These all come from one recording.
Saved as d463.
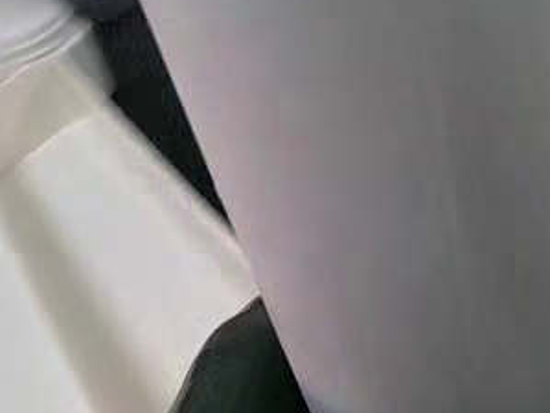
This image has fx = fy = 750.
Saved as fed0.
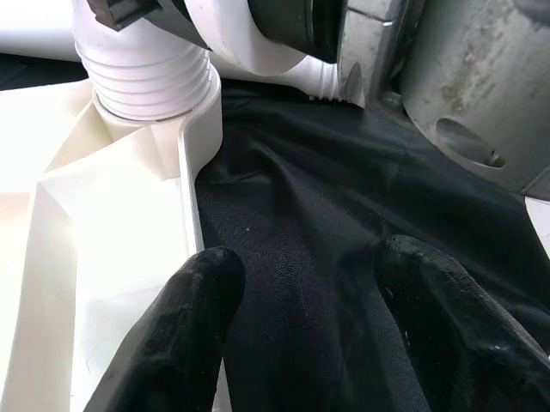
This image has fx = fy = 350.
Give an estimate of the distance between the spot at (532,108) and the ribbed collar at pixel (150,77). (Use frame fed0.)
11.9 cm.
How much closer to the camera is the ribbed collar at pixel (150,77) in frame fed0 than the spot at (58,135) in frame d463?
17.8 cm.
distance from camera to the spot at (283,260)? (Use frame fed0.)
13.9 cm.
